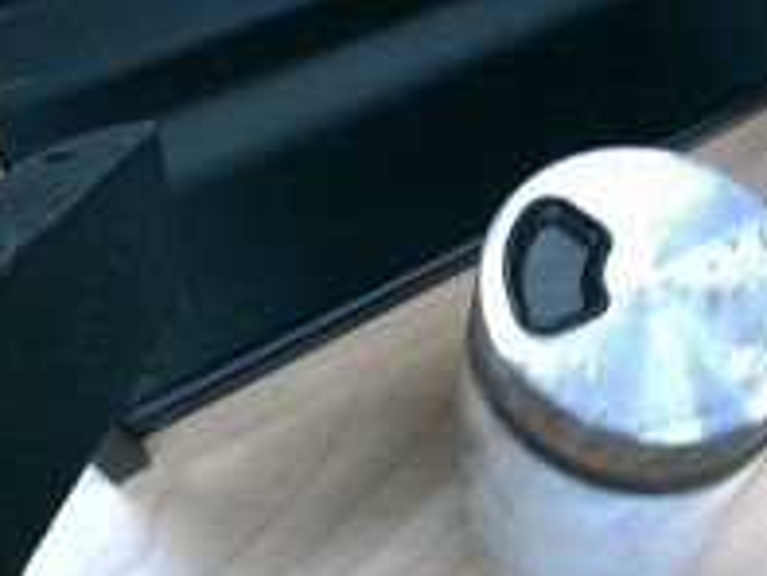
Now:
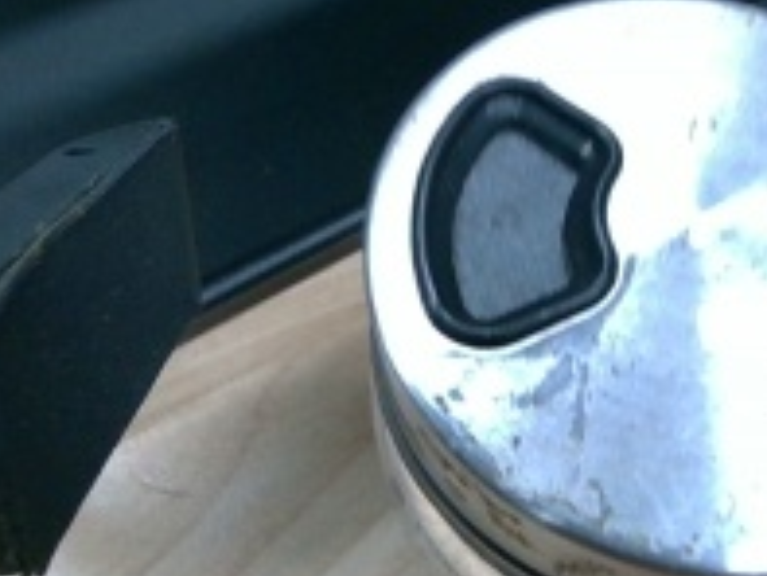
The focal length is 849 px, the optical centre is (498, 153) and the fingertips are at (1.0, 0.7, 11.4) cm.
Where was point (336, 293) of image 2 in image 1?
[399, 330]
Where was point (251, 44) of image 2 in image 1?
[328, 138]
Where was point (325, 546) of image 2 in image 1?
[394, 513]
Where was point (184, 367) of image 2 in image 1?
[285, 382]
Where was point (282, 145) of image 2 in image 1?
[356, 218]
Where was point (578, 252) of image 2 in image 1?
[589, 291]
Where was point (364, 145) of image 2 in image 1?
[419, 218]
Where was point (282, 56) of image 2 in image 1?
[353, 148]
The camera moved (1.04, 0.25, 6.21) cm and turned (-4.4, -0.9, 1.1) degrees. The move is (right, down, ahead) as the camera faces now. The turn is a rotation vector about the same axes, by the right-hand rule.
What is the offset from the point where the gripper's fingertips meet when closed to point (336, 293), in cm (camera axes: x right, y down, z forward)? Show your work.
Match in image 1: (399, 330)
Lens distortion: small
With the camera's turn undone = (399, 330) rotated by (4.4, 0.9, -1.1) degrees = (416, 264)
Disparity in x = 416 - 336 = 80 px
Pixels from centre = 416 - 498 = -82 px
Depth = (focal length * move right - pixels from centre * move ahead) / disparity = (849 * 1.04 - (-82) * 6.21) / 80 = (882.96 - (-509.22)) / 80 = 1392.18 / 80 = 17.4 cm
Right of the camera = (x - centre x) * depth / focal length = (336 - 498) * 17.4 / 849 = -3.3 cm
Down from the camera = (y - centre y) * depth / focal length = (293 - 153) * 17.4 / 849 = 2.9 cm
From the fingertips = (right, down, depth) - fingertips = (-3.3, 2.9, 17.4) - (1.0, 0.7, 11.4) = (-4.3, 2.2, 6.0) cm
Would the fingertips close on that exact spot? no
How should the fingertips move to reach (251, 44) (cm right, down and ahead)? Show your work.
Match in image 1: (328, 138)
Lens distortion: small
With the camera's turn undone = (328, 138) rotated by (4.4, 0.9, -1.1) degrees = (340, 76)
Disparity in x = 340 - 251 = 89 px
Pixels from centre = 340 - 498 = -158 px
Depth = (focal length * move right - pixels from centre * move ahead) / disparity = (849 * 1.04 - (-158) * 6.21) / 89 = (882.96 - (-981.18)) / 89 = 1864.14 / 89 = 20.9 cm
Right of the camera = (x - centre x) * depth / focal length = (251 - 498) * 20.9 / 849 = -6.1 cm
Down from the camera = (y - centre y) * depth / focal length = (44 - 153) * 20.9 / 849 = -2.7 cm
From the fingertips = (right, down, depth) - fingertips = (-6.1, -2.7, 20.9) - (1.0, 0.7, 11.4) = (-7.1, -3.4, 9.5) cm
Would the fingertips close on that exact spot? no
